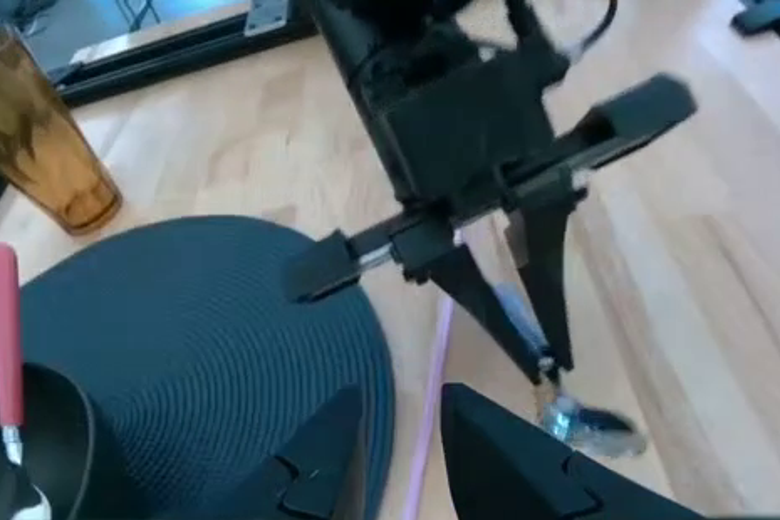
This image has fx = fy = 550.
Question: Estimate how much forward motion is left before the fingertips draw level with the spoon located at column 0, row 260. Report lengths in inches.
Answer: Approximately 7.1 in.

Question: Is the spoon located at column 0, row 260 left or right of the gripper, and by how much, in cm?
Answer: Left: 19.5 cm.

